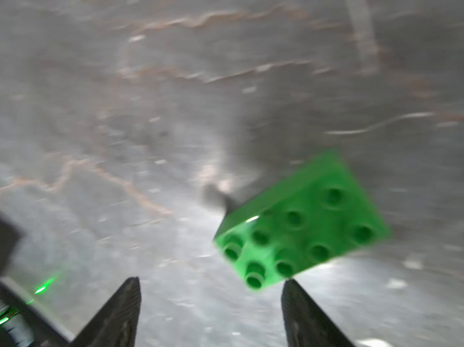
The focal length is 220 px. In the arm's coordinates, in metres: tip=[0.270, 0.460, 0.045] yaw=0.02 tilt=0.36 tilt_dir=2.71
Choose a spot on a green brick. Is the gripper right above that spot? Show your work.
Green brick: pixel (303, 224)
Spot straight below the gripper: (235, 241)
Offset right in the picture: about 0.032 m
Offset up in the picture: about 0.030 m
Picture right, in the arm's axes = (cos(yaw), sin(yaw)) = (cos(0.02), sin(0.02)) = (1.000, 0.020)
Picture up, in the arm's axes = (-sin(yaw), cos(yaw)) = (-0.020, 1.000)
Move = offset right * picture right + offset up * picture up = 0.032 * (1.000, 0.020) + 0.030 * (-0.020, 1.000) = (0.031, 0.031) m
Target = tip + move = (0.270, 0.460) + (0.031, 0.031) = (0.301, 0.491) m
Distance to move = sqrt(0.031^2 + 0.031^2) = 0.044 m
Lined up (within 0.02 m)? 0.044 >= 0.02, so no
